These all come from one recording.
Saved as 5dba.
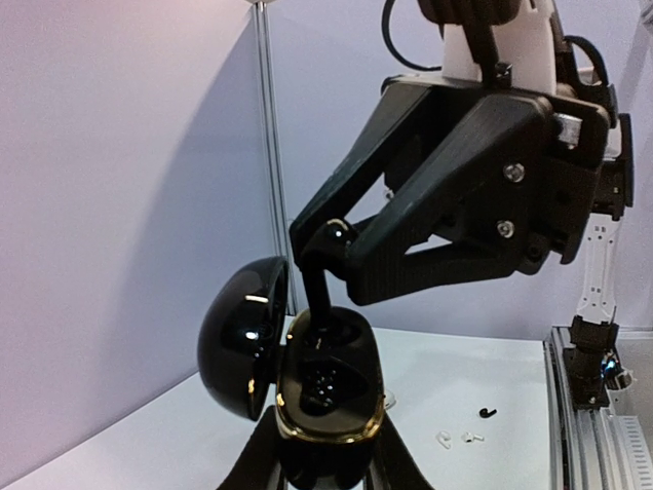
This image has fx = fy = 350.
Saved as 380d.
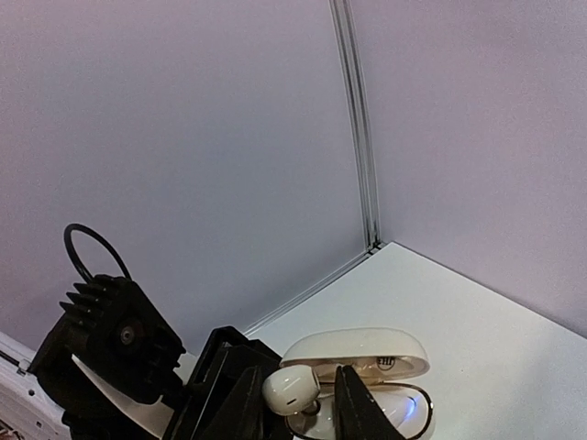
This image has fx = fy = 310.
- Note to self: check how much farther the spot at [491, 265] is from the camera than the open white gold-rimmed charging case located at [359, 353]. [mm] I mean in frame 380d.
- Just about 456 mm.
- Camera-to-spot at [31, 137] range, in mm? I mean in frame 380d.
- The depth is 339 mm.
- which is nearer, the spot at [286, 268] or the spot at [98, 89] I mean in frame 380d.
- Closer: the spot at [98, 89]
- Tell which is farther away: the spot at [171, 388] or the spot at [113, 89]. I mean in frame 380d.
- The spot at [113, 89] is deeper.
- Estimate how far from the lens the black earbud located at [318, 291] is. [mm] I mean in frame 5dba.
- Approximately 102 mm.
